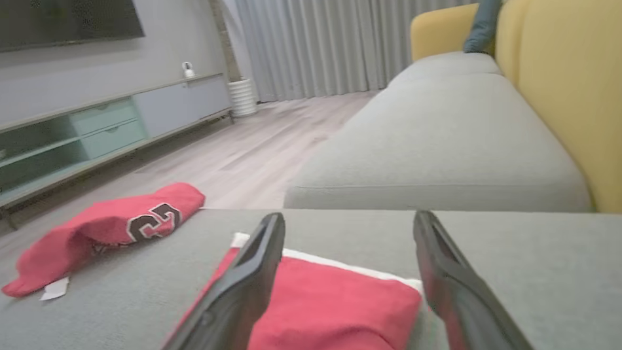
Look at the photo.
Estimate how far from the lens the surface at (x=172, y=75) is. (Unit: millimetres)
3179 millimetres
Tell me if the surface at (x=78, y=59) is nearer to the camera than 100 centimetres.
no
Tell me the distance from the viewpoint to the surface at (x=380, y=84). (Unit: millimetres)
3774 millimetres
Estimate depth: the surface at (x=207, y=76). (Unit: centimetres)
307.8 centimetres
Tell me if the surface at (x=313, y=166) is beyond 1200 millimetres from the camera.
no
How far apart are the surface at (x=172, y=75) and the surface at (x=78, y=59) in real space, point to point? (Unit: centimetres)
81.6 centimetres
